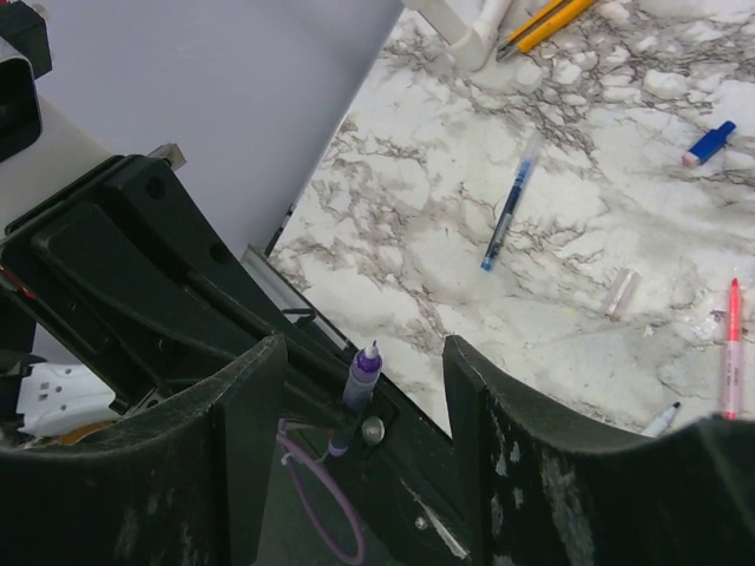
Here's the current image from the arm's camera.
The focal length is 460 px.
- To slide the red-pink pen located at 733,359 until it touches the dark blue pen located at 531,152, which way, right or left, must the red-pink pen located at 733,359 be pushed as seen in the image?
- left
- Which fits the blank to make this false, closer to or farther from: 'the dark blue pen located at 531,152 is ___ the camera than the red-pink pen located at 733,359'?
- closer to
- If the camera fired its flash, would the dark blue pen located at 531,152 catch more of that light than the red-pink pen located at 733,359?
- no
- Would pushing the dark blue pen located at 531,152 away from the red-pink pen located at 733,359 send it rightward in this image?
- no
